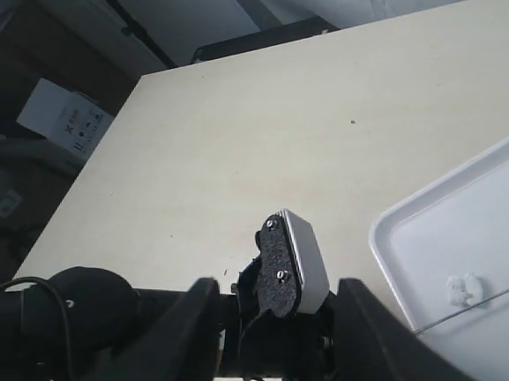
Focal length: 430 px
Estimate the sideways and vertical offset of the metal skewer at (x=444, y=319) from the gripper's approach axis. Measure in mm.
You'd move 135 mm to the right and 147 mm down.
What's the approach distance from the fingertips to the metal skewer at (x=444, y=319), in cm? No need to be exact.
Estimated 19 cm.
